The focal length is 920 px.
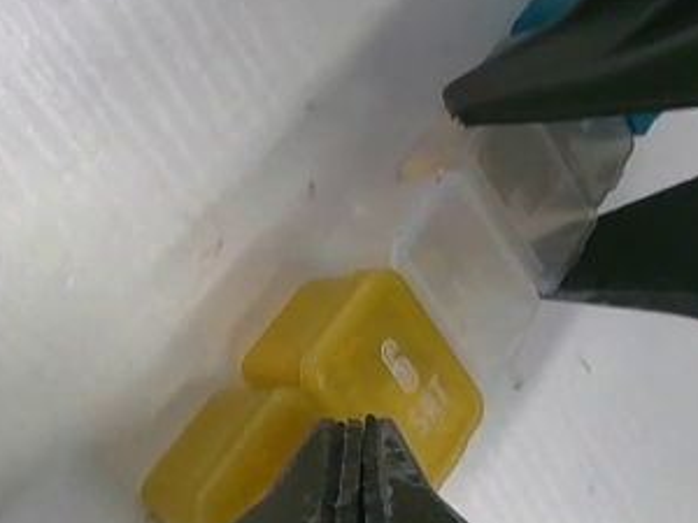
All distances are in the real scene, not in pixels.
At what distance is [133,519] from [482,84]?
107mm

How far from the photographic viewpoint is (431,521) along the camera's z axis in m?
0.095

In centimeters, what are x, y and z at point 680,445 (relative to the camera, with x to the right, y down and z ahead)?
(10.1, 5.6, 27.4)

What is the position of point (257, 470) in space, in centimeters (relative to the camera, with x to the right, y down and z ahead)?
(-1.5, 3.3, 14.4)

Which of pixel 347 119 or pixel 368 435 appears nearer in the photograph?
pixel 368 435

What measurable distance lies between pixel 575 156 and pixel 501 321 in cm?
4.5

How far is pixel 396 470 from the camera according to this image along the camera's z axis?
11.3cm

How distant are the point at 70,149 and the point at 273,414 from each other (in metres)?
0.054

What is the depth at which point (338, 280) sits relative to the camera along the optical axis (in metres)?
0.167

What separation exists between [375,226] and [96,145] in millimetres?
57

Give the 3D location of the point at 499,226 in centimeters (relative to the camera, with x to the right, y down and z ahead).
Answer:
(3.1, -0.7, 18.8)

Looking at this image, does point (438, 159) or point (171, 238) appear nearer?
point (171, 238)

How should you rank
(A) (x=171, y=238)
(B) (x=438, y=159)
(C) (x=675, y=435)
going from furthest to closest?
(C) (x=675, y=435), (B) (x=438, y=159), (A) (x=171, y=238)

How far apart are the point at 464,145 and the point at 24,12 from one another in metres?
0.085

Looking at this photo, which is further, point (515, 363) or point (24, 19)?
point (515, 363)

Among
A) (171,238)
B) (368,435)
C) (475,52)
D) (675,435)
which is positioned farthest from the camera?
(675,435)

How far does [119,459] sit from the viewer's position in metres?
0.151

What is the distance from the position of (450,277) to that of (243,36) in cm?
6.0

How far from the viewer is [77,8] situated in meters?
0.152

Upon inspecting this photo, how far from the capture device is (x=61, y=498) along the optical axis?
0.473 feet

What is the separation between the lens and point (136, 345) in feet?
0.508

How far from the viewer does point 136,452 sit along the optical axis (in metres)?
0.153

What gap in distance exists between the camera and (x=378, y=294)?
160 mm
